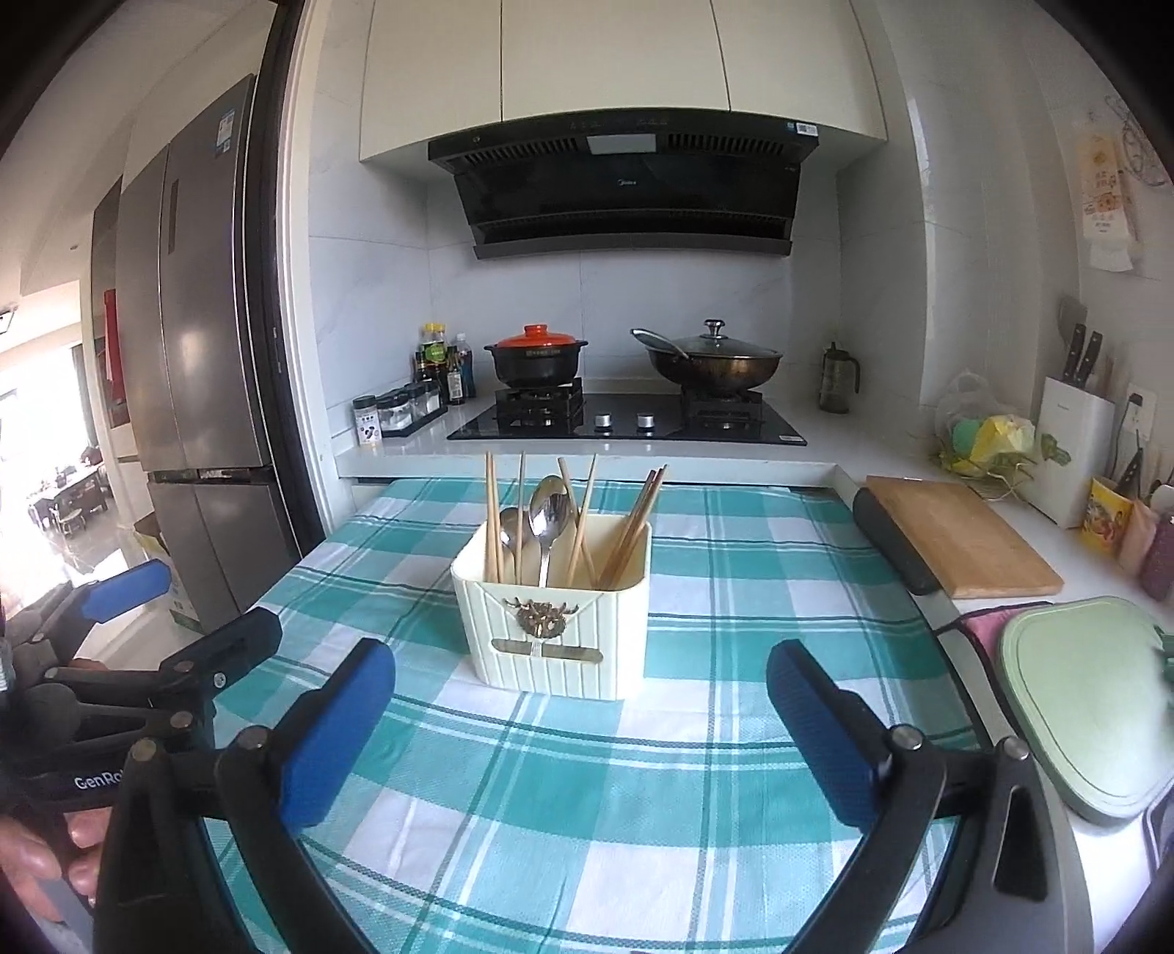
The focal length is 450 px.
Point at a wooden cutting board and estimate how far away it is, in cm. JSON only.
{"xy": [963, 541], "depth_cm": 40.9}
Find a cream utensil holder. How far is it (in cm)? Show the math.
Pixel: (596, 657)
Endpoints: (460, 612), (647, 612)
Size in pixels = 647 - 460 = 187 px
Physical size: about 15.2 cm
Depth = focal length * physical size / size in pixels = 450 * 15.2 / 187 = 36.6 cm
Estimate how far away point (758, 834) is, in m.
0.239
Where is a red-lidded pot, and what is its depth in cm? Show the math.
Pixel: (540, 356)
Endpoints: (492, 355), (578, 355)
Size in pixels = 578 - 492 = 86 px
Physical size: about 20.2 cm
Depth = focal length * physical size / size in pixels = 450 * 20.2 / 86 = 105.7 cm
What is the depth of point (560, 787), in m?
0.295
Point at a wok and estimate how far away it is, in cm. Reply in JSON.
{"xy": [711, 362], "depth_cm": 85.7}
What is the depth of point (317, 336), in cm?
78.1
